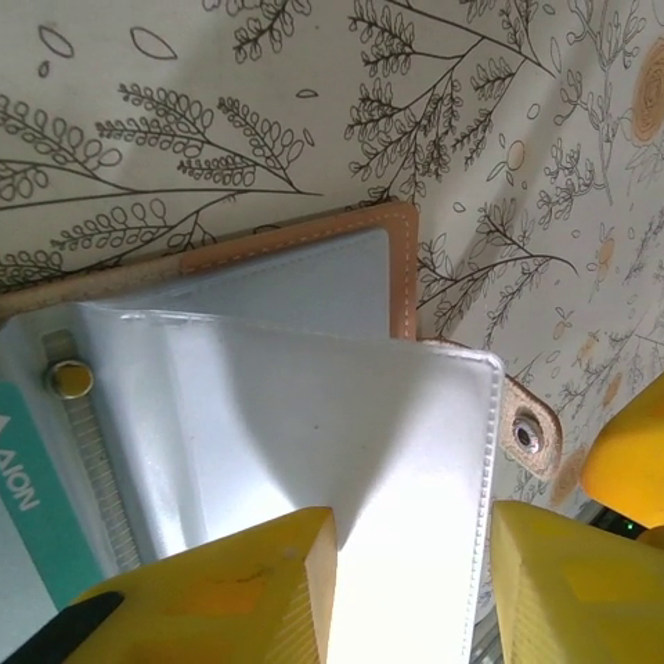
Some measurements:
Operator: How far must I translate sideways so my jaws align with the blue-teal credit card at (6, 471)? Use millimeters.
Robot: 59mm left
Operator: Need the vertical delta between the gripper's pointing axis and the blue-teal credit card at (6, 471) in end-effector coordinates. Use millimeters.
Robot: 21mm up
